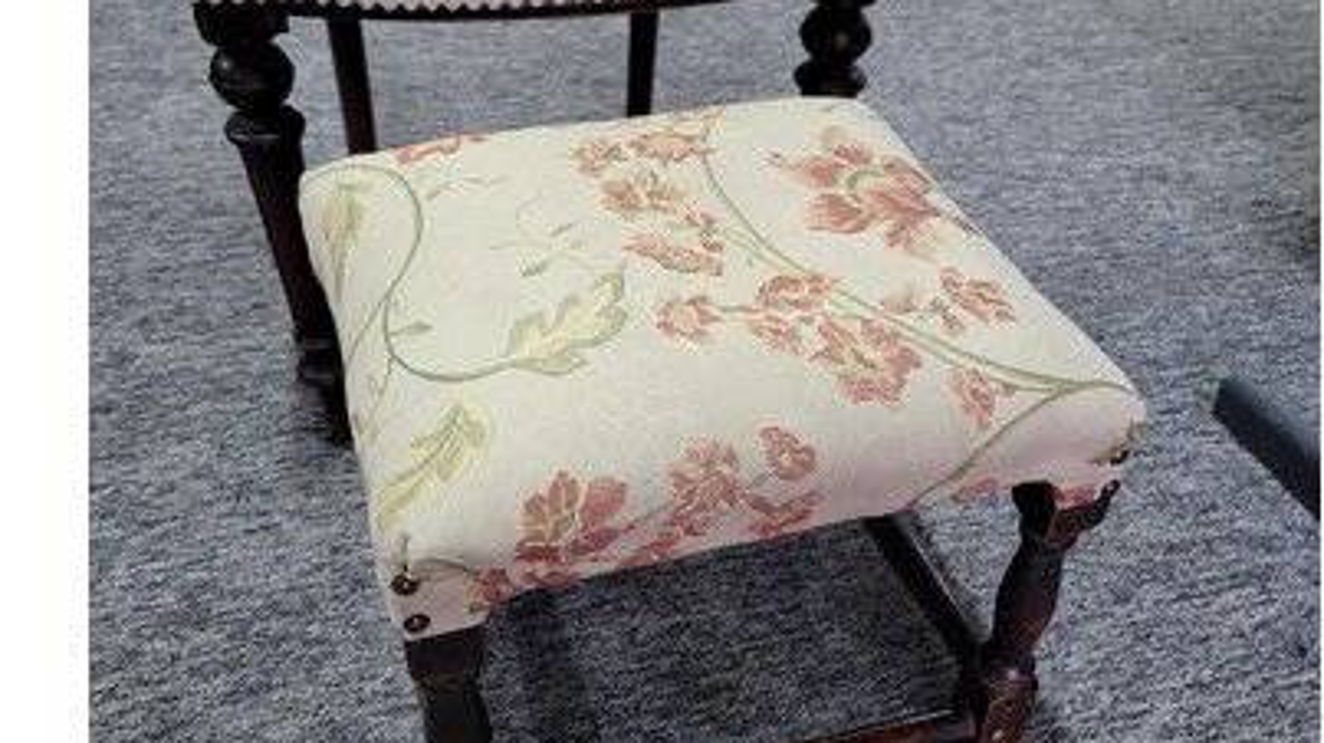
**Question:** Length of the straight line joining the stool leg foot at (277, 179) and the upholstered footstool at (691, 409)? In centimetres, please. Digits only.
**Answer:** 45.8

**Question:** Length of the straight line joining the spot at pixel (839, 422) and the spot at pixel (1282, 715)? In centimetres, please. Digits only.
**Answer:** 50.0

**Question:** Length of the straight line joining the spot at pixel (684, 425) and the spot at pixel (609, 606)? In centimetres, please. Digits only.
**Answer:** 39.3

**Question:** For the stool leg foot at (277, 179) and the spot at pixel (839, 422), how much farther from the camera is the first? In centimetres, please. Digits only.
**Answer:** 30.8

